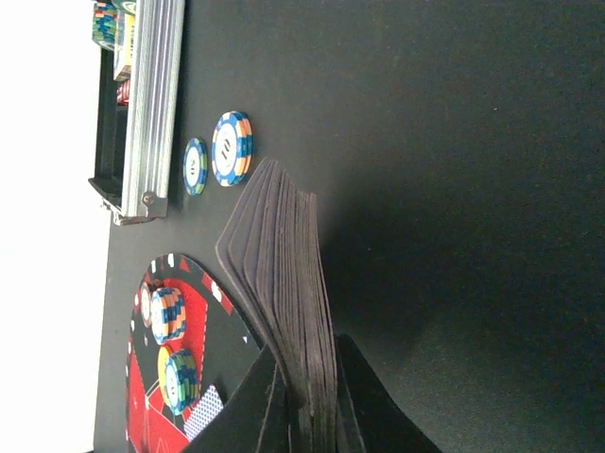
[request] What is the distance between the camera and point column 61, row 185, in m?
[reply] Maybe 0.523 meters.
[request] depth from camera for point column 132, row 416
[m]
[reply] I'd say 0.449 meters.
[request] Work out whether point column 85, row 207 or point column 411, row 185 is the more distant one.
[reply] The more distant is point column 85, row 207.
